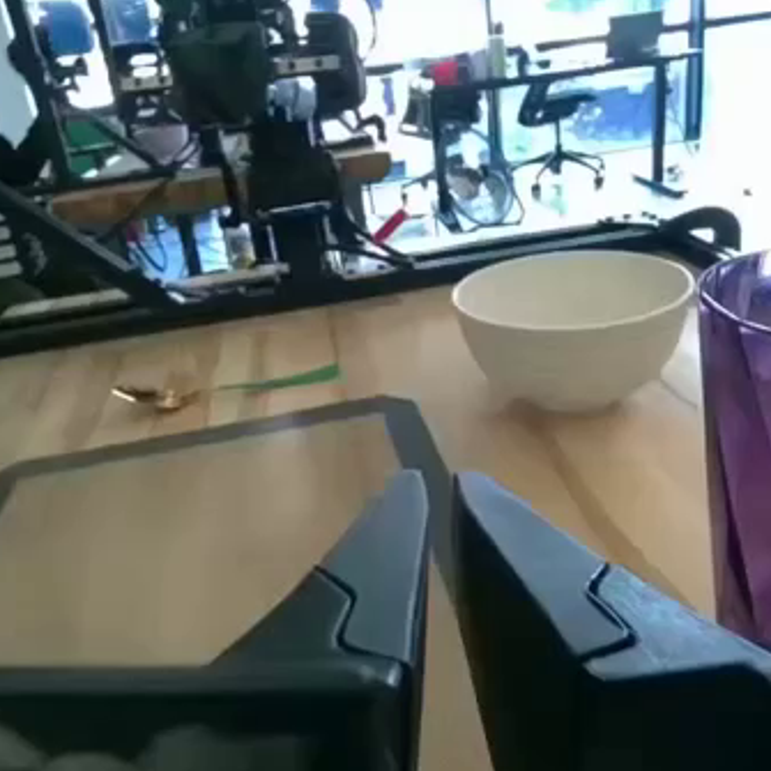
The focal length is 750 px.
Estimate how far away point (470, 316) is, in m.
0.471
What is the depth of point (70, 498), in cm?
46.0
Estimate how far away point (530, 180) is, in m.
4.369
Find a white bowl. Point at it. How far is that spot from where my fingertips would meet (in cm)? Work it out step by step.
Where the fingertips would meet: pixel (453, 513), depth: about 10.9 cm
White bowl: pixel (611, 293), depth: about 55.8 cm
Ahead = object depth - fingertip depth = 55.8 - 10.9 = 44.9 cm
Right of the fingertips: about 16.1 cm
Down from the fingertips: about -8.7 cm
Straight-line distance = sqrt(ahead^2 + right^2 + down^2) = sqrt(44.9^2 + 16.1^2 + (-8.7)^2) = 48.5 cm
